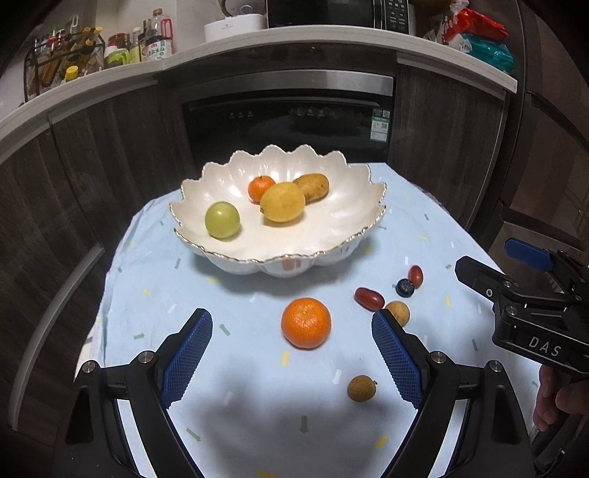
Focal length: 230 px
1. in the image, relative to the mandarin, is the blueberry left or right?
right
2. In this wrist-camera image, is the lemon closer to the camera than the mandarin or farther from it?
farther
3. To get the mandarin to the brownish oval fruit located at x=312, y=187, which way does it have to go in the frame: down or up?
up
